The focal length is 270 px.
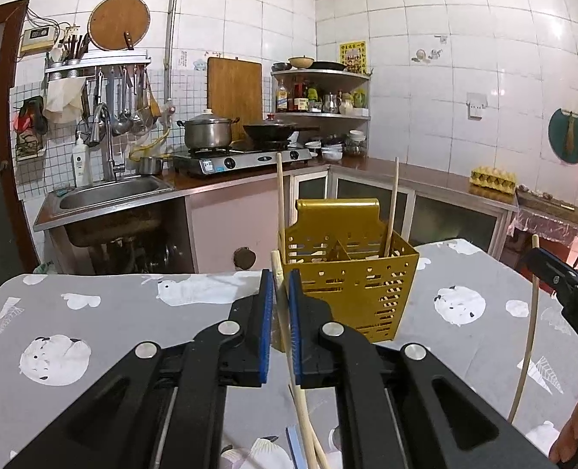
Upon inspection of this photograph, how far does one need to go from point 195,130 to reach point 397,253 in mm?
1141

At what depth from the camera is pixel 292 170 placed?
4.475ft

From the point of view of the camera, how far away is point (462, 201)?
1057 mm

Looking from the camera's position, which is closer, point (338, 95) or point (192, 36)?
point (192, 36)

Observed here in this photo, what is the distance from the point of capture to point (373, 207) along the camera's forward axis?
1.061 feet

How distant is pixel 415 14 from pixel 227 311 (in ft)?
7.046

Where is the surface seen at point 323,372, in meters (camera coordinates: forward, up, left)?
(0.066, -0.038, -0.010)

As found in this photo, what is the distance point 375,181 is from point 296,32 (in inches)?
58.16

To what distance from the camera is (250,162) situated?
4.060ft

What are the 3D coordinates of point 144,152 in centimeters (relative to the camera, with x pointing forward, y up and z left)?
(125.1, 43.5, 78.8)

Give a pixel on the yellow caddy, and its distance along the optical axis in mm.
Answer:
(348, 277), 268 mm

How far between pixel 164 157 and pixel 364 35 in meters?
1.753

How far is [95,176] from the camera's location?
112.3 cm

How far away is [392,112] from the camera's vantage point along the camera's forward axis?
1.704 metres

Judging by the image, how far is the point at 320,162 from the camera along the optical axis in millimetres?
1589

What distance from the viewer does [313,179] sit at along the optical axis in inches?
59.62

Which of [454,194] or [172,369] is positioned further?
[454,194]
